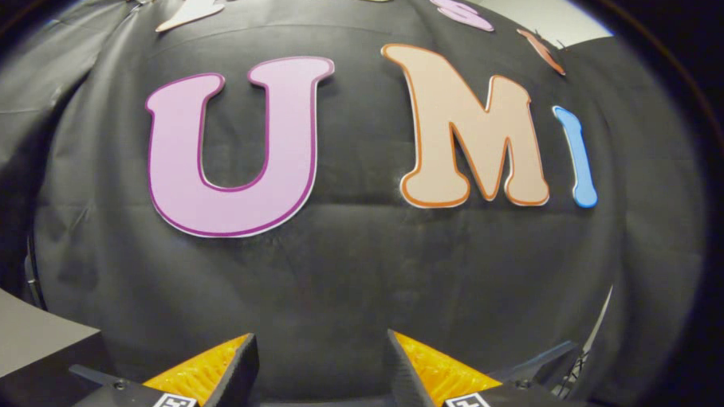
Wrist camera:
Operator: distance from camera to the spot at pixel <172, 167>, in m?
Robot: Depth: 0.301 m.
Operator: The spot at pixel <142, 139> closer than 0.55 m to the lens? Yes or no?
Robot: yes
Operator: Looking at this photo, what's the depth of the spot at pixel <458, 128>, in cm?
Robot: 34.7 cm from the camera.
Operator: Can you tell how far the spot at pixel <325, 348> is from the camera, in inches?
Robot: 12.1 in or so.
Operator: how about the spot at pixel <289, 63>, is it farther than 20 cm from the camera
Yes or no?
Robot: yes
